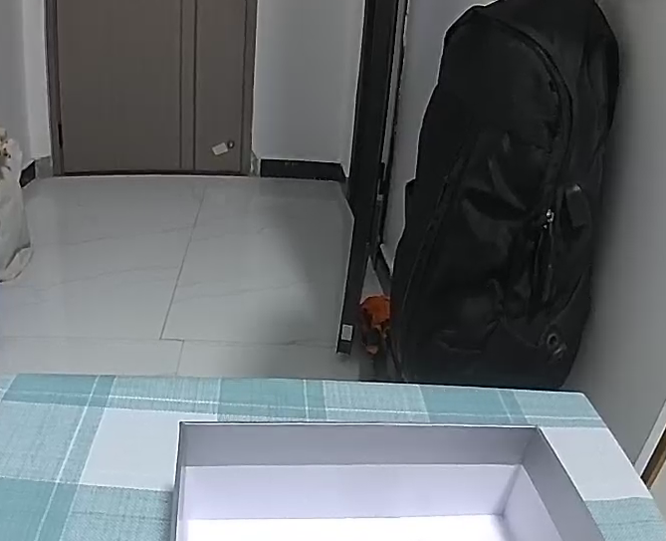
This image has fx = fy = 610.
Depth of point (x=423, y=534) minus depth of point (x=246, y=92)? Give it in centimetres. -216.2 centimetres
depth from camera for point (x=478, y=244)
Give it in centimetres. 56.6 centimetres
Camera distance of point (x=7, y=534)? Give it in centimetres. 25.5 centimetres
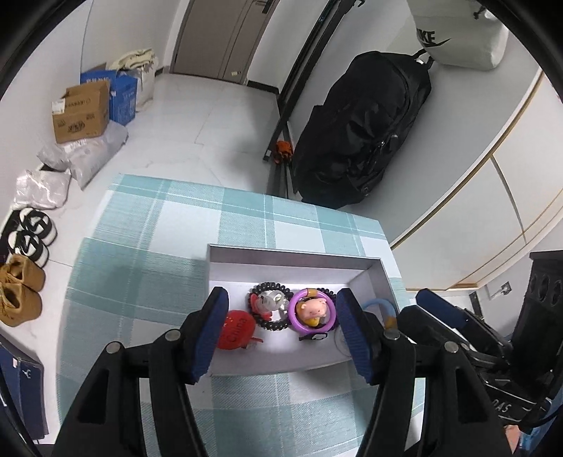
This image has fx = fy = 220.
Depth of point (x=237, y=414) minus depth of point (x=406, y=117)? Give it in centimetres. -19.2 centimetres
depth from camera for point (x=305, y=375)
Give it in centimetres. 18.0 centimetres
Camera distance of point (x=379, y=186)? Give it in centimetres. 49.7 centimetres
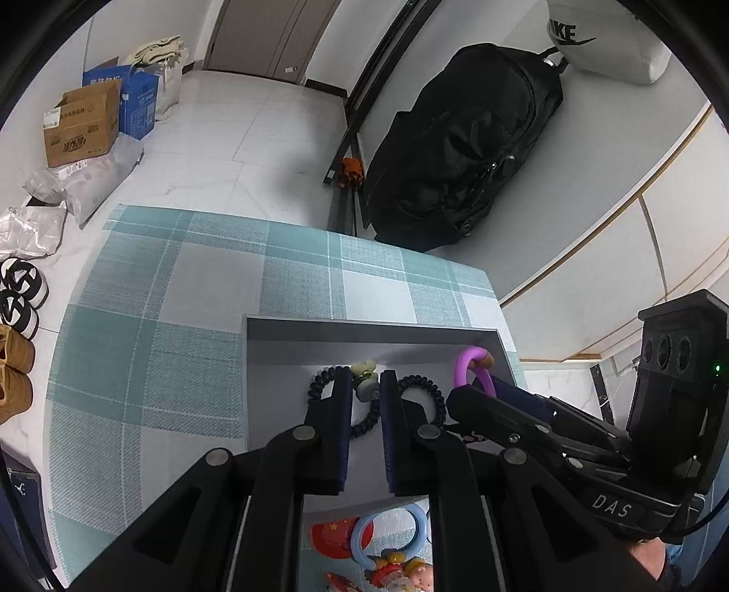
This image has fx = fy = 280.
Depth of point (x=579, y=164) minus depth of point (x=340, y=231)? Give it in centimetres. -61.1 centimetres
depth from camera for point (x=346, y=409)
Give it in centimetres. 9.1 centimetres
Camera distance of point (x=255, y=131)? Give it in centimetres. 105.7 centimetres
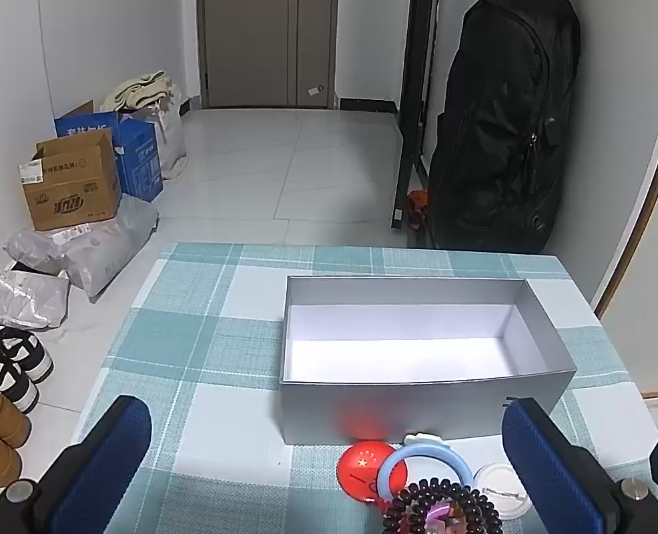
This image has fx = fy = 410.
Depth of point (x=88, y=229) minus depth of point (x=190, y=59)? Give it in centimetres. -123.8 centimetres
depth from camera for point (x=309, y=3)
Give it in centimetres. 206.1 centimetres
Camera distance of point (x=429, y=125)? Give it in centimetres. 142.2 centimetres
